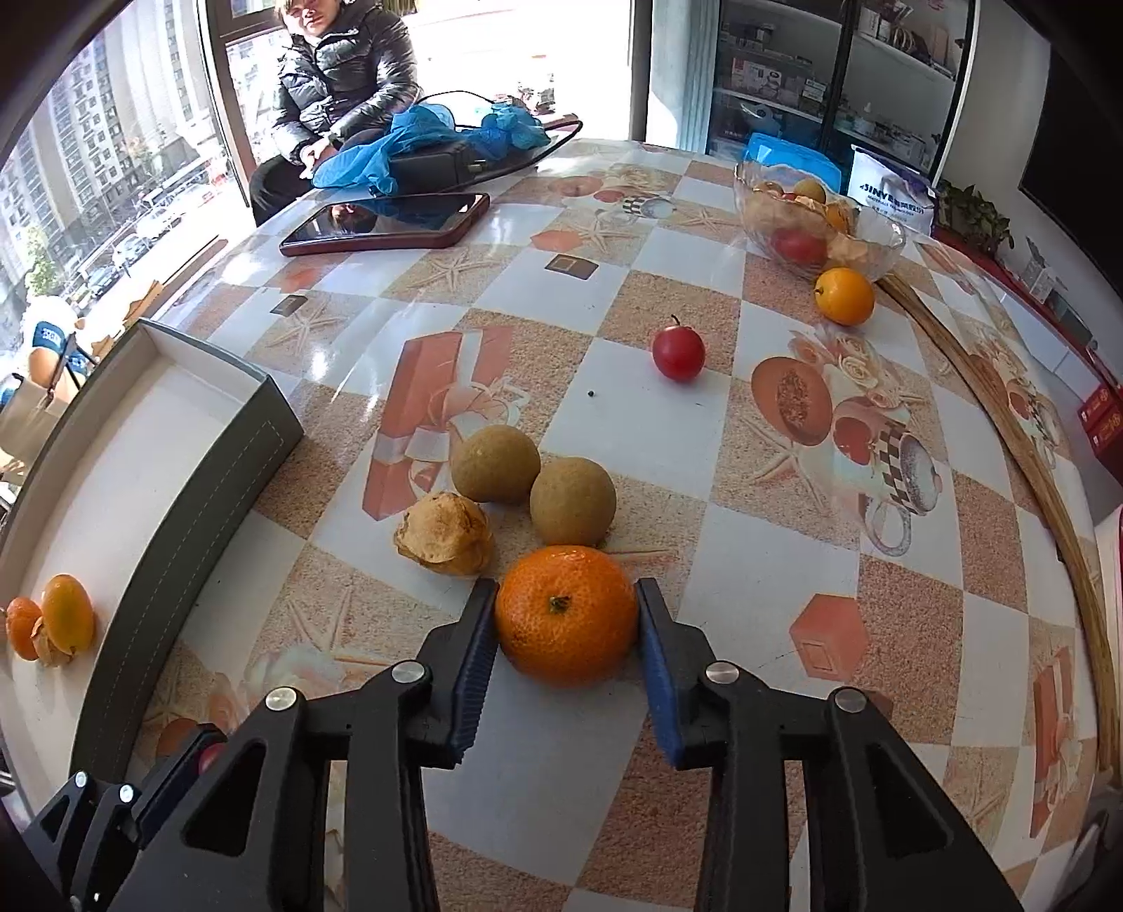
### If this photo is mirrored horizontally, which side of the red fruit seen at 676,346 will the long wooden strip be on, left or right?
Left

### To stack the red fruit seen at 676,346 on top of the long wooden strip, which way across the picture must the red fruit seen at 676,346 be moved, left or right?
Right

